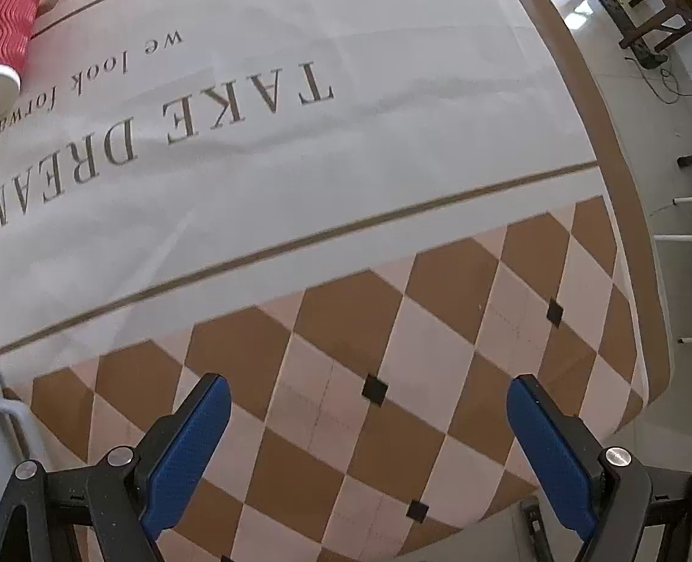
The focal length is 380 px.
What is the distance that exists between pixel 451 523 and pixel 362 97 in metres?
0.268

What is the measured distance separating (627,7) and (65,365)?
2.468 meters

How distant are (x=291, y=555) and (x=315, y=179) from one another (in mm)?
222

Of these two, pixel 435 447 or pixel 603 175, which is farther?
pixel 603 175

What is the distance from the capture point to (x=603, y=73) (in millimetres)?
1095

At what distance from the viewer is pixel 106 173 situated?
0.584ft

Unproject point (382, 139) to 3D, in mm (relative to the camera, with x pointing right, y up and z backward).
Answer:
(20, 79, -200)

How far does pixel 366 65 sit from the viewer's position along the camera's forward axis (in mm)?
200

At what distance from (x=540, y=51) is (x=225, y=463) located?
1.147ft

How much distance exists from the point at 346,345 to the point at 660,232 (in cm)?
155.6

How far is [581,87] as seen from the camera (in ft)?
0.730

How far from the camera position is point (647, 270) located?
0.225 metres

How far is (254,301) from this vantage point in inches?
7.40

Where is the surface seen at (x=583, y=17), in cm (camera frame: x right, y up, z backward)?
(103.0, 117.1, -110.4)

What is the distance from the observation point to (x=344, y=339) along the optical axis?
19.3 centimetres

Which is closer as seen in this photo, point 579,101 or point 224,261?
point 224,261

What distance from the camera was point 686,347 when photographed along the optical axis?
1122 mm

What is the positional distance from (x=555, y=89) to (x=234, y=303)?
0.854 ft

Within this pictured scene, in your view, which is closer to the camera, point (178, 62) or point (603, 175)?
point (178, 62)

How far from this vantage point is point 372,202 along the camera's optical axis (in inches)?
7.78

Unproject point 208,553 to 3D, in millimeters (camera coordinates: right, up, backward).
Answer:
(-88, -168, -176)
